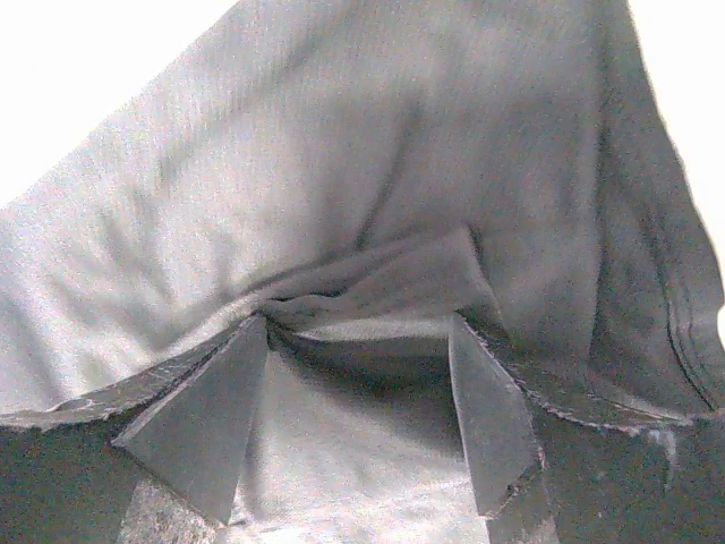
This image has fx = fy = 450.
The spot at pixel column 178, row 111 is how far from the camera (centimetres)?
12.4 centimetres.

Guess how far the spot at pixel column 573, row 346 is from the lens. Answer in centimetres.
14.0 centimetres.

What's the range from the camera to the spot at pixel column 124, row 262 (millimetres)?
147 millimetres.

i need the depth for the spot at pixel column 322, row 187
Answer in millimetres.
128 millimetres.

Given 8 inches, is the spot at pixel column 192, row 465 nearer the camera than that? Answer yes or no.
Yes.

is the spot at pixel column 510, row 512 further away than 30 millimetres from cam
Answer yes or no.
Yes.

